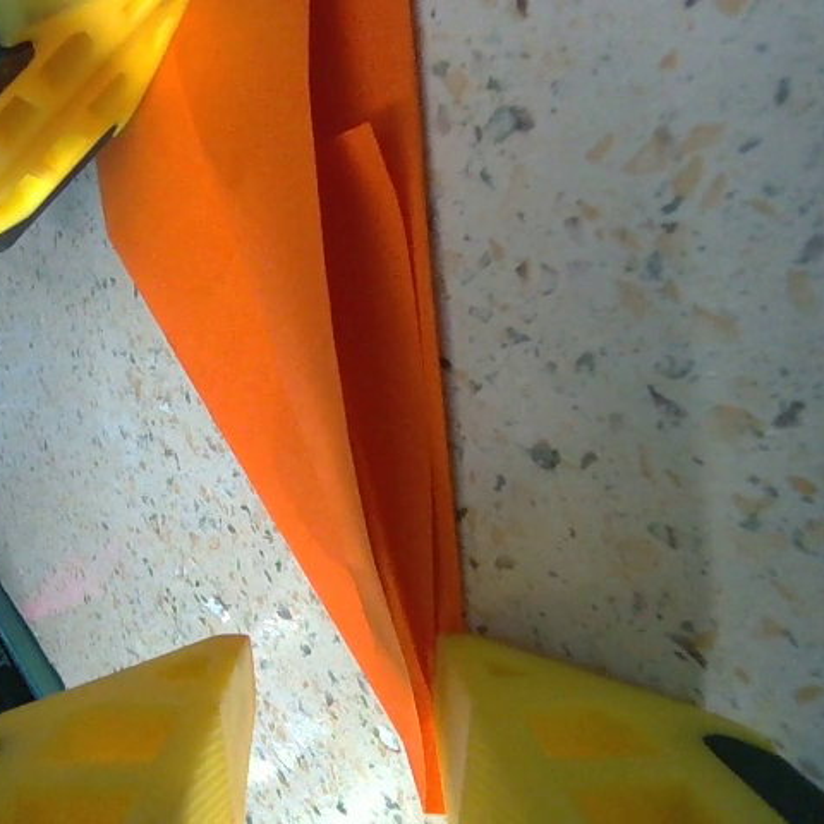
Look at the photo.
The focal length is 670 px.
<question>In this wrist-cam shot, is the orange paper @ (265, 189) on the left or the right side of the fingers?</question>
<answer>left</answer>
<question>What is the forward (approach-axis) distance from the jaw tips to the orange paper @ (265, 189)? I need it in inches.</question>
<answer>1.3</answer>
